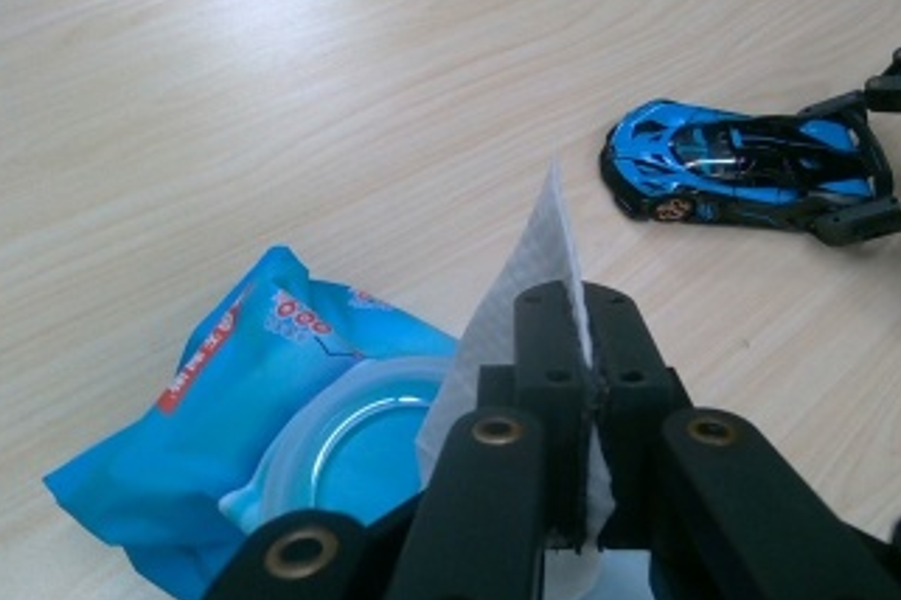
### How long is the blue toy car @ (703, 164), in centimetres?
I'd put the blue toy car @ (703, 164) at 15.4 cm.

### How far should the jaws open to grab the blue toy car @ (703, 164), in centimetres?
Best guess: 5.9 cm.

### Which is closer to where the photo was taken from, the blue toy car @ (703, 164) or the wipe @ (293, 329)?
Going with the wipe.

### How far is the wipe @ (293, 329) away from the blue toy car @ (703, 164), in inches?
About 8.9 in.

